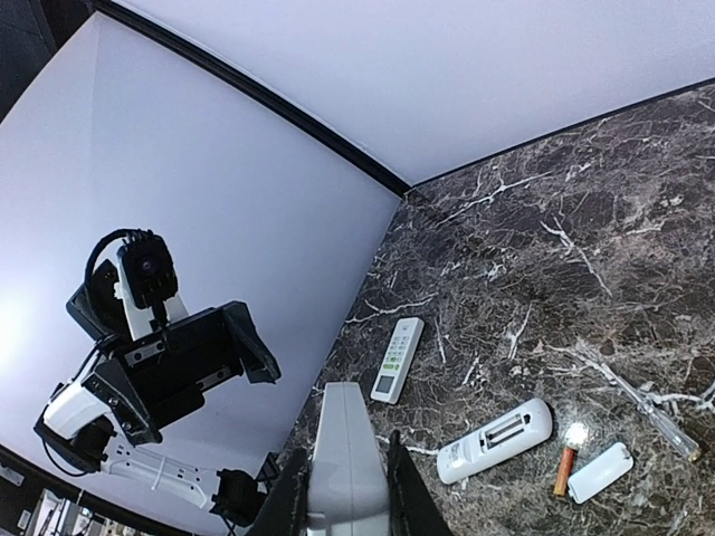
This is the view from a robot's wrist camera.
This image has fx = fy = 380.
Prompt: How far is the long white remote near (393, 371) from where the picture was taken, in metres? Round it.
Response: 0.56 metres

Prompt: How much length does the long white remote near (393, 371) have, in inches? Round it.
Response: 5 inches

